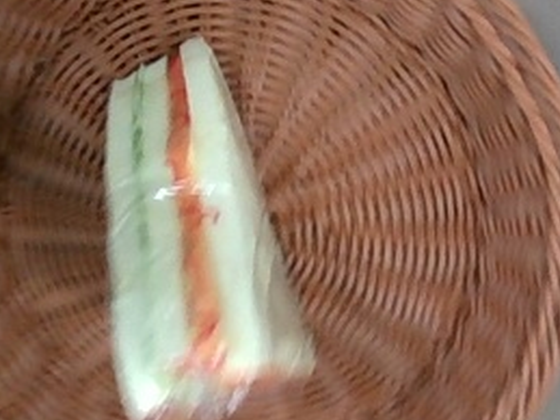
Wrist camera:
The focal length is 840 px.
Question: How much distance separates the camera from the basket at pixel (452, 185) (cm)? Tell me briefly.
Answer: 36.8cm or so.

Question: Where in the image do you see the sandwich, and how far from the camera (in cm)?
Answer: (193, 239), 28.9cm

